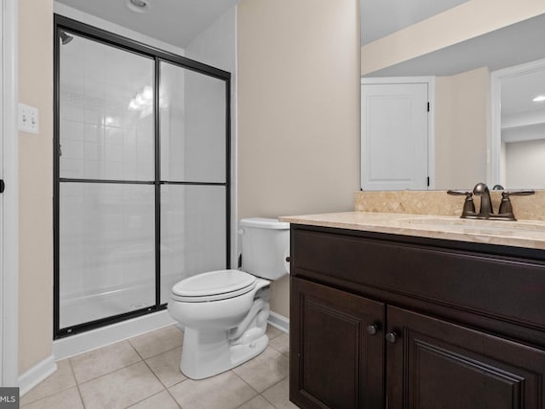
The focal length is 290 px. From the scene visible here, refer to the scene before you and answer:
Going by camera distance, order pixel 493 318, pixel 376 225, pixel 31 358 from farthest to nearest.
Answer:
1. pixel 31 358
2. pixel 376 225
3. pixel 493 318

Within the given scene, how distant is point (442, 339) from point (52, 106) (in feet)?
6.38

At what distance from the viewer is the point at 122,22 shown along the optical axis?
8.37 feet

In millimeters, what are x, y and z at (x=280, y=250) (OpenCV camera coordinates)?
(42, 274, 1735)

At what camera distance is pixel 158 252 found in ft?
6.83

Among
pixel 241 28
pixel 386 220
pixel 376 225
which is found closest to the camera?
pixel 376 225

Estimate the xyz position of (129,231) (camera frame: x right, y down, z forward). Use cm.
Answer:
(-136, 26, 270)

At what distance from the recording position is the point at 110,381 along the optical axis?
1405 mm

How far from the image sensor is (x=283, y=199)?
1.98 m

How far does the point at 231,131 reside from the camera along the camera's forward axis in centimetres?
240

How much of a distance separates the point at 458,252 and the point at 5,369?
177cm

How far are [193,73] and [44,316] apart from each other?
206 centimetres

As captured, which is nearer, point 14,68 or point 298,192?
point 14,68

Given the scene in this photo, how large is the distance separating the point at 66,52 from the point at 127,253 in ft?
5.86

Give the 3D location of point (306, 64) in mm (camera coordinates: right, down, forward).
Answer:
(206, -872, 1827)

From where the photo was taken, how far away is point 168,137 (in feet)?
9.46

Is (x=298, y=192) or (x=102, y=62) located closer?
(x=298, y=192)

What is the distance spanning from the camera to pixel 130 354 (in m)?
1.65

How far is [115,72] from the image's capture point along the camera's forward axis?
8.69ft

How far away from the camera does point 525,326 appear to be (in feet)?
2.23

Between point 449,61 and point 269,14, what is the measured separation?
128 cm

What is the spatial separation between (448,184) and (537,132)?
347 mm
